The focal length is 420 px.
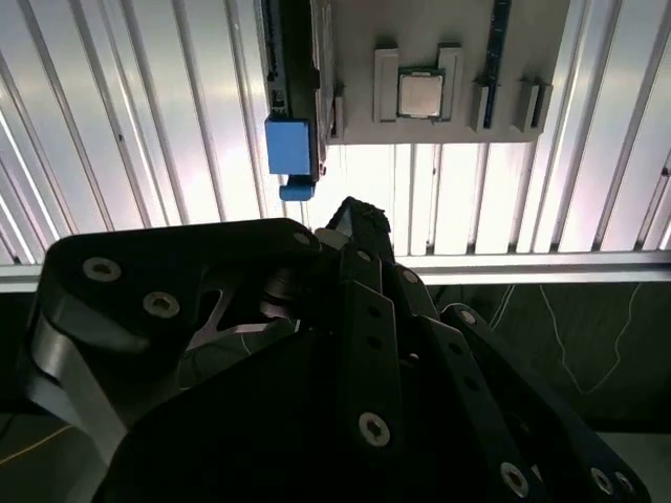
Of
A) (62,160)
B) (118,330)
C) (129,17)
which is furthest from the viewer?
(62,160)

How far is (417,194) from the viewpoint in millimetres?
383

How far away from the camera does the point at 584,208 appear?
0.381 m

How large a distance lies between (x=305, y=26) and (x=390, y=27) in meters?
0.155

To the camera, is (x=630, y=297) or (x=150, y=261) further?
(x=630, y=297)

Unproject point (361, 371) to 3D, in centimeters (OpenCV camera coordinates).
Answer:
(0.5, 2.2, 7.4)

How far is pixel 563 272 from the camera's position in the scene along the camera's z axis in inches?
16.38

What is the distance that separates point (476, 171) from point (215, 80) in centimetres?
23.7

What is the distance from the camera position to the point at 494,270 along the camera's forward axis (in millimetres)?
421

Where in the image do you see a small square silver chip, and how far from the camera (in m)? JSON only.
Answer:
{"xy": [421, 94], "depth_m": 0.319}

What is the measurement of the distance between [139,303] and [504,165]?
357mm

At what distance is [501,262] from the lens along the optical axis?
416 mm

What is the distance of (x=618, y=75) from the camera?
1.054 ft

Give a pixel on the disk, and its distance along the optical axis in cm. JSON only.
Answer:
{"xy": [290, 141], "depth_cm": 19.9}

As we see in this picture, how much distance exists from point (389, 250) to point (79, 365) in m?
0.096

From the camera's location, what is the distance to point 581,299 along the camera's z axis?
145.0cm

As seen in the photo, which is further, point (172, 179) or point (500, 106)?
point (172, 179)

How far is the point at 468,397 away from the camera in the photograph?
7.9 centimetres

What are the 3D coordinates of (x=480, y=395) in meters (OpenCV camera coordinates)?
(0.029, 0.029, 0.081)
